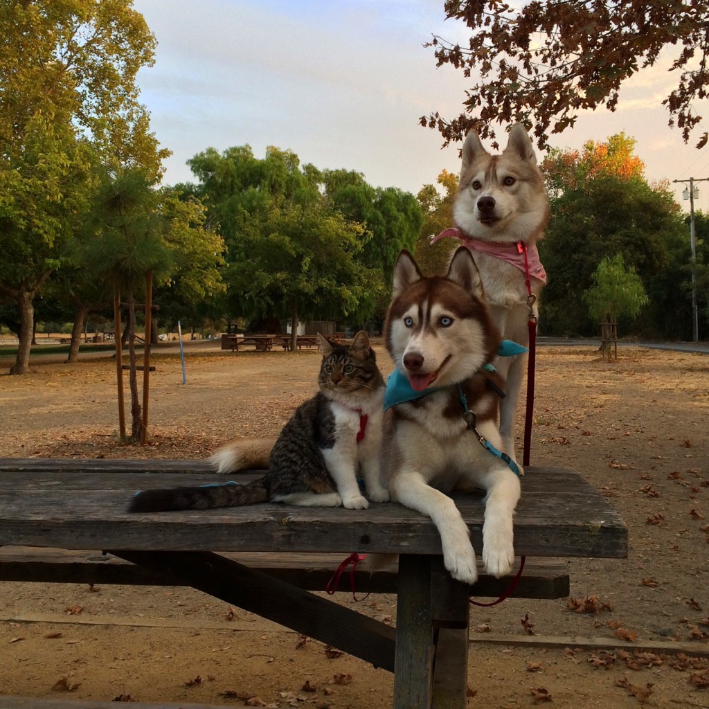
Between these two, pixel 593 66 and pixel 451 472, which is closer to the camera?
pixel 451 472

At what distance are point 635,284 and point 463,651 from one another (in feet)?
84.4

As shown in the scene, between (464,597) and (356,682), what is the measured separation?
5.42 ft

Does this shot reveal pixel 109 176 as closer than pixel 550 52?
No

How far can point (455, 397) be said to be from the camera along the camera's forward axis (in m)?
2.55

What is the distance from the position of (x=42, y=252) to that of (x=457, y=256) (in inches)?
820

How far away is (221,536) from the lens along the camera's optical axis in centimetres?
228

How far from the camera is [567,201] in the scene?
38500 mm

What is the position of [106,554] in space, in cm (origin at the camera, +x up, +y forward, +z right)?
(-129, 421, -159)

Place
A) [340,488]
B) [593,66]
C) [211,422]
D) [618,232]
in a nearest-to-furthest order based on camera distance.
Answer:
[340,488]
[593,66]
[211,422]
[618,232]

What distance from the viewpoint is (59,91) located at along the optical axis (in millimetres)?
23094

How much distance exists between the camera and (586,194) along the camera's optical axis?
123ft

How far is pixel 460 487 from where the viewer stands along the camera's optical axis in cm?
280

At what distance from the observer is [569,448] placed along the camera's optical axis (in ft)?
32.5

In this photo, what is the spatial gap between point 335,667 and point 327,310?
3154 centimetres

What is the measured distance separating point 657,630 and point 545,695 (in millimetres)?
1184

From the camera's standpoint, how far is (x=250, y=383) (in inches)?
761

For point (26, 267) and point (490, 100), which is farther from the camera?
point (26, 267)

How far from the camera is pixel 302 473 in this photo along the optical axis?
2768mm

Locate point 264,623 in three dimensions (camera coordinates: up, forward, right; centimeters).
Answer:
(-190, 462, -64)

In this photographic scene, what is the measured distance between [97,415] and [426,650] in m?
12.3

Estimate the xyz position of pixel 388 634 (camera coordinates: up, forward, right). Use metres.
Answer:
(-1.36, 3.18, 0.17)

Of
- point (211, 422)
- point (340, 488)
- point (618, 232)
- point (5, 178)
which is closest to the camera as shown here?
point (340, 488)
